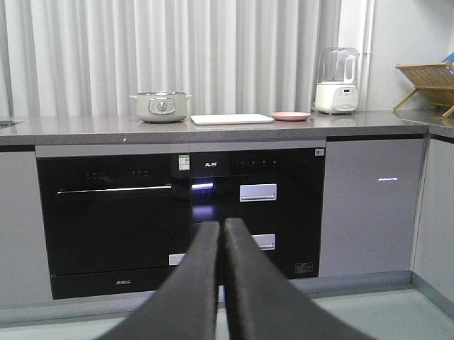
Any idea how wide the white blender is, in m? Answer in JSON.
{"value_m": 0.21}
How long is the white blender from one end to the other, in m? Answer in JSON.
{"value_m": 0.36}
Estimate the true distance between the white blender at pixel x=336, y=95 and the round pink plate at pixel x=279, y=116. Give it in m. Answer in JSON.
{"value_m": 0.40}
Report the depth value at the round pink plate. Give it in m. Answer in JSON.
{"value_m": 1.71}
